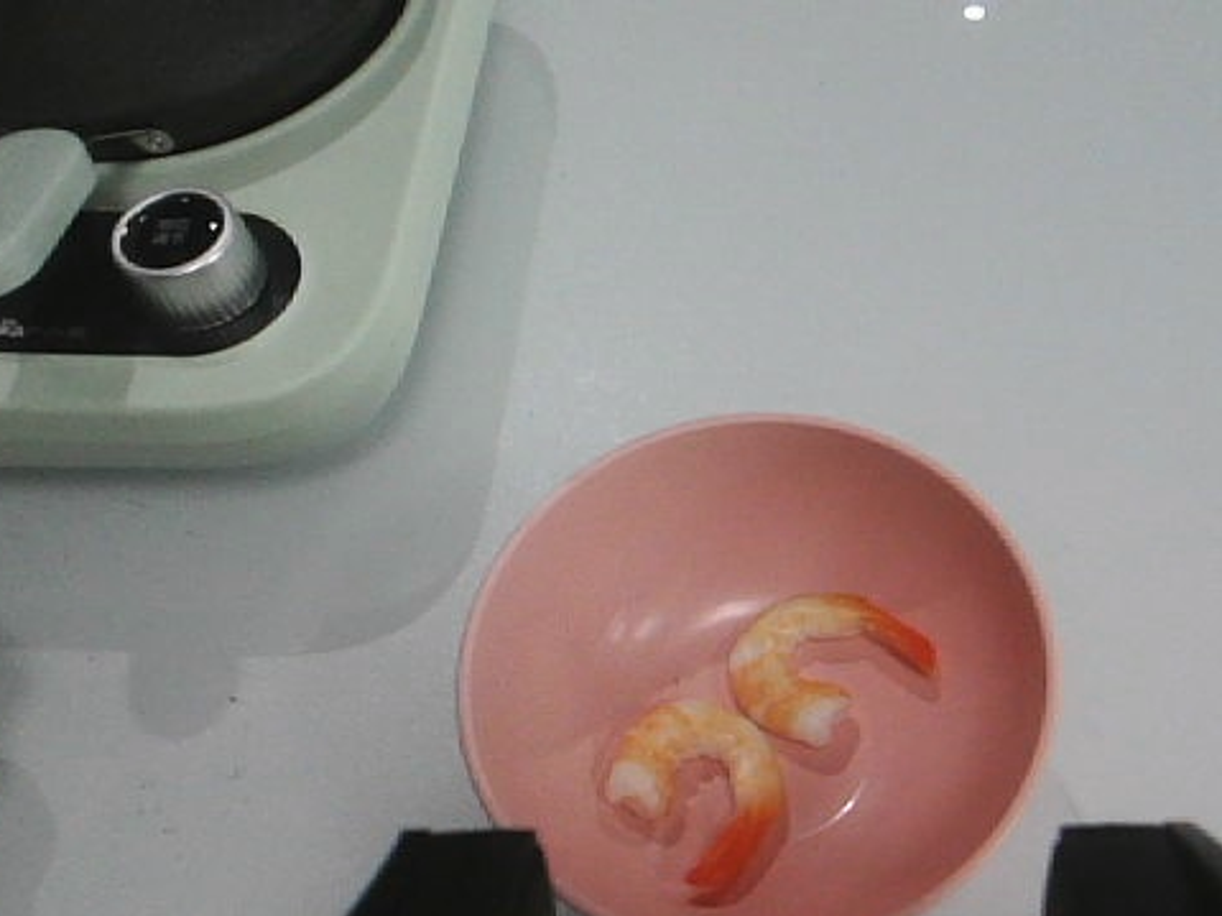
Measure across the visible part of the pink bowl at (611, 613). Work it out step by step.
Physical size ≈ 13.5 cm
Edge pixels: (460, 687), (1049, 687)
Apparent size = 1049 - 460 = 589 px
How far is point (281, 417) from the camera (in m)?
0.34
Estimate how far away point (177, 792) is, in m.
0.34
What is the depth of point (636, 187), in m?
0.45
